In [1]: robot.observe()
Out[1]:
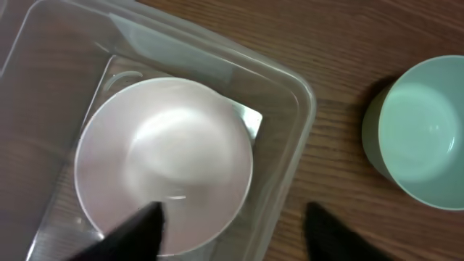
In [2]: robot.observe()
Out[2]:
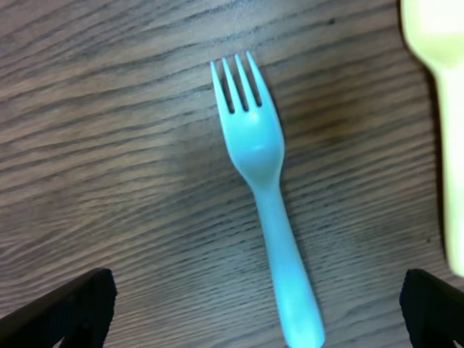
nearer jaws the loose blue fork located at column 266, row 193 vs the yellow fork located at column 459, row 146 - the loose blue fork
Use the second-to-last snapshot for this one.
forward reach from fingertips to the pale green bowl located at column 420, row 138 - 13 cm
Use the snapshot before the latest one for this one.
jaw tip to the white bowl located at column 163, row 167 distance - 9 cm
